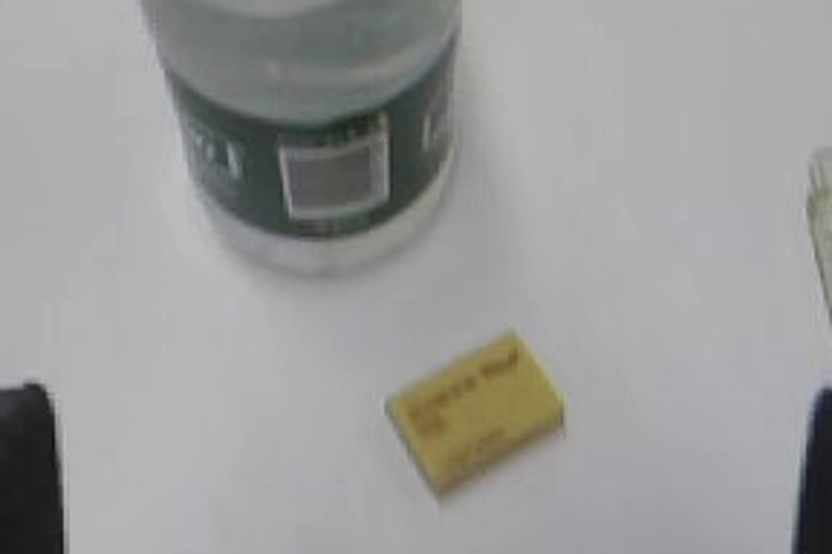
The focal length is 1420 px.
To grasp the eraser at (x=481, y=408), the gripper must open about 0.021 m.
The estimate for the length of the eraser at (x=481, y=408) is 0.031 m.
